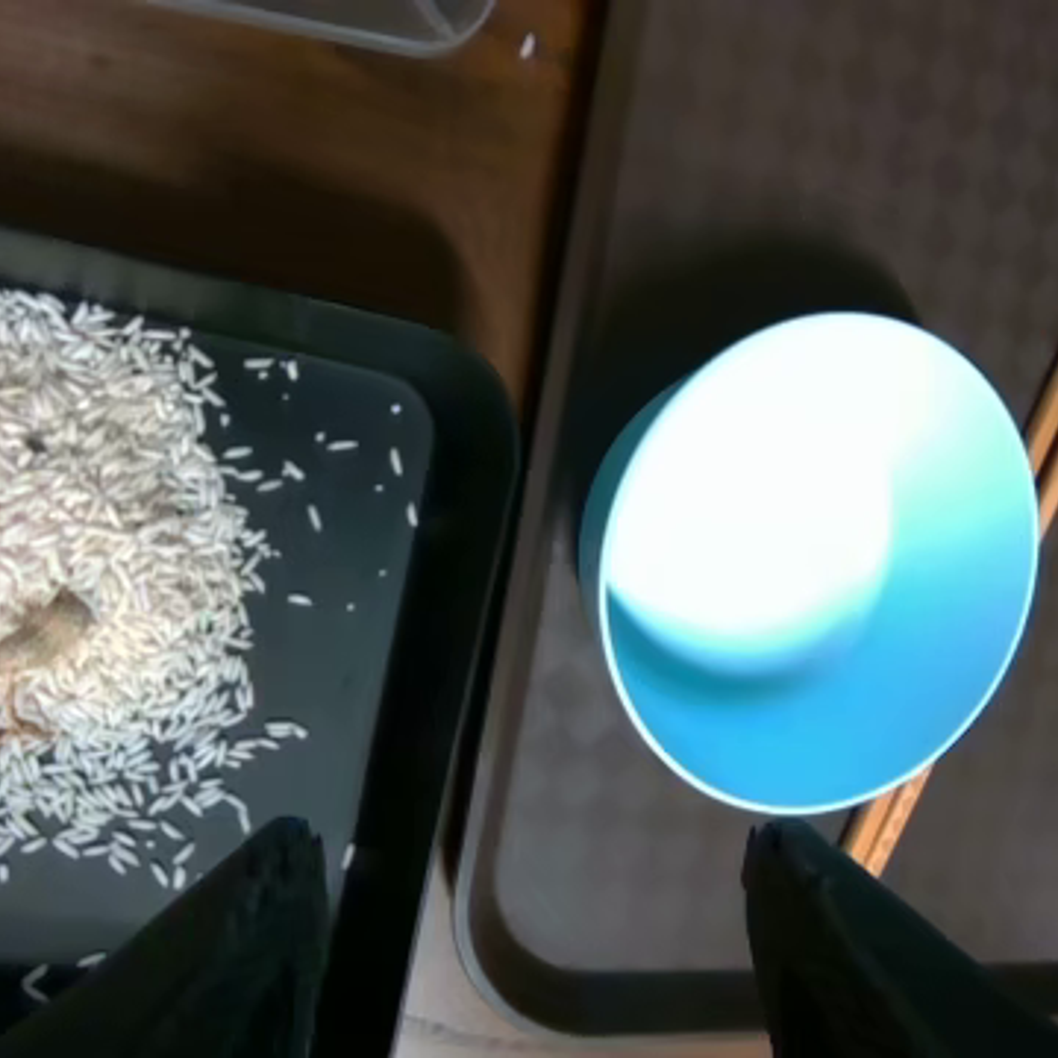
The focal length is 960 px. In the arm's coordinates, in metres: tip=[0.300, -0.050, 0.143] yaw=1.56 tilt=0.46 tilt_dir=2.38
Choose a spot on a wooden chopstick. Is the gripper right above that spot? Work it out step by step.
Wooden chopstick: pixel (1056, 451)
Where the gripper would land: (334, 592)
Error right in the picture ≈ 0.222 m
Error up in the picture ≈ 0.034 m
Picture right, in the arm's axes = (cos(yaw), sin(yaw)) = (cos(1.56), sin(1.56)) = (0.011, 1.000)
Picture up, in the arm's axes = (-sin(yaw), cos(yaw)) = (-1.000, 0.011)
Move = error right × picture right + error up × picture up = 0.222 × (0.011, 1.000) + 0.034 × (-1.000, 0.011) = (-0.032, 0.222) m
Target = tip + move = (0.300, -0.050) + (-0.032, 0.222) = (0.268, 0.172) m
Length of the move = √((-0.032)² + 0.222²) = 0.224 m
Lined up (within 0.02 m)? 0.224 ≥ 0.02, so no
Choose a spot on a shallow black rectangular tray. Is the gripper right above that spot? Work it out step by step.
Shallow black rectangular tray: pixel (368, 662)
Where the gripper would land: (334, 592)
Error right in the picture ≈ 0.008 m
Error up in the picture ≈ -0.019 m
Picture right, in the arm's axes = (cos(yaw), sin(yaw)) = (cos(1.56), sin(1.56)) = (0.011, 1.000)
Picture up, in the arm's axes = (-sin(yaw), cos(yaw)) = (-1.000, 0.011)
Move = error right × picture right + error up × picture up = 0.008 × (0.011, 1.000) + (-0.019) × (-1.000, 0.011) = (0.019, 0.008) m
Target = tip + move = (0.300, -0.050) + (0.019, 0.008) = (0.319, -0.042) m
Length of the move = √(0.019² + 0.008²) = 0.021 m
Lined up (within 0.02 m)? 0.021 ≥ 0.02, so no
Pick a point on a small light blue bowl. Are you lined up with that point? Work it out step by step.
Small light blue bowl: pixel (806, 556)
Where the gripper would land: (334, 592)
Error right in the picture ≈ 0.130 m
Error up in the picture ≈ 0.005 m
Picture right, in the arm's axes = (cos(yaw), sin(yaw)) = (cos(1.56), sin(1.56)) = (0.011, 1.000)
Picture up, in the arm's axes = (-sin(yaw), cos(yaw)) = (-1.000, 0.011)
Move = error right × picture right + error up × picture up = 0.130 × (0.011, 1.000) + 0.005 × (-1.000, 0.011) = (-0.004, 0.130) m
Target = tip + move = (0.300, -0.050) + (-0.004, 0.130) = (0.296, 0.080) m
Length of the move = √((-0.004)² + 0.130²) = 0.130 m
Lined up (within 0.02 m)? 0.130 ≥ 0.02, so no
